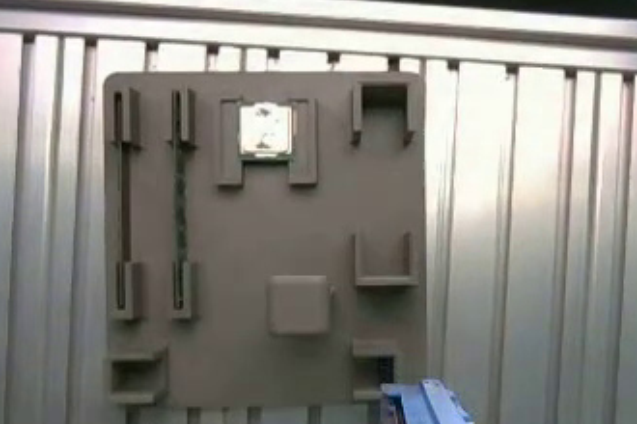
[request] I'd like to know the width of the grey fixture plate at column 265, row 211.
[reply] 20.2 centimeters
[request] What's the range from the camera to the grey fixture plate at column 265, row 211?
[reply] 49.5 centimeters
